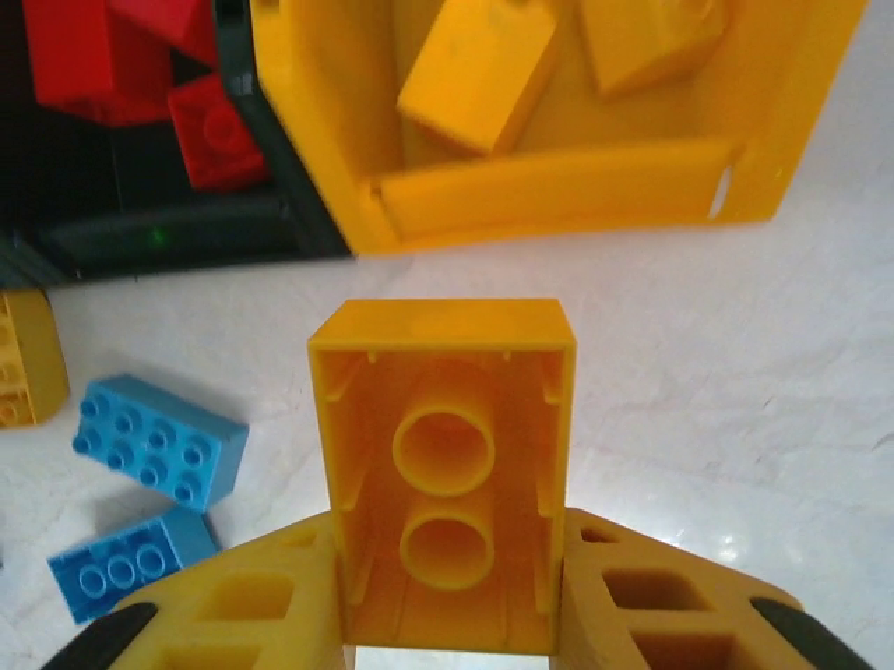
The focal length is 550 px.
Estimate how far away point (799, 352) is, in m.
0.176
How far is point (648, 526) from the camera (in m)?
0.194
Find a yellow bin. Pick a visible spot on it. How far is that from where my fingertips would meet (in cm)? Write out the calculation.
Where the fingertips would meet: pixel (449, 543), depth ≈ 9.3 cm
Yellow bin: pixel (559, 203), depth ≈ 15.0 cm
Ahead = object depth − fingertip depth = 15.0 − 9.3 = 5.7 cm
Right of the fingertips ≈ 3.1 cm
Down from the fingertips ≈ -7.2 cm
Total distance = √(ahead² + right² + down²) = √(5.7² + 3.1² + (-7.2)²) = 9.7 cm
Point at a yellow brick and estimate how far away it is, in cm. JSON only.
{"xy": [444, 461], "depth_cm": 8.0}
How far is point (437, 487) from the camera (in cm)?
7.5
